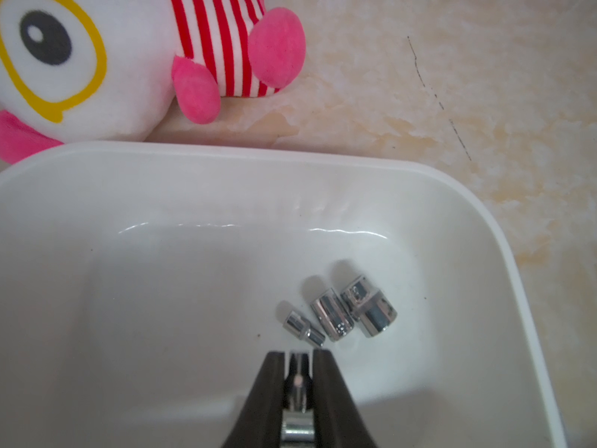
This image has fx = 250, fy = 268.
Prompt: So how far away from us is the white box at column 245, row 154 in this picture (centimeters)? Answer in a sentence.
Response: The depth of the white box at column 245, row 154 is 12.5 centimeters.

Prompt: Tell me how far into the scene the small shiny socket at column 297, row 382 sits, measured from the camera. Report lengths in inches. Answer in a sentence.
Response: Measured from the camera, the small shiny socket at column 297, row 382 is 3.1 inches away.

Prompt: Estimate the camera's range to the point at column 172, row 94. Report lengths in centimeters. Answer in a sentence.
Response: The camera is separated from the point at column 172, row 94 by 17.6 centimeters.

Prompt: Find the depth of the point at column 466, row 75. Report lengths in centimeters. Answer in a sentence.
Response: The z-distance from the camera to the point at column 466, row 75 is 25.8 centimeters.

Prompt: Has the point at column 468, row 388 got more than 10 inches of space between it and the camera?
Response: no

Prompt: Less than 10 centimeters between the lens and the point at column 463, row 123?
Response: no

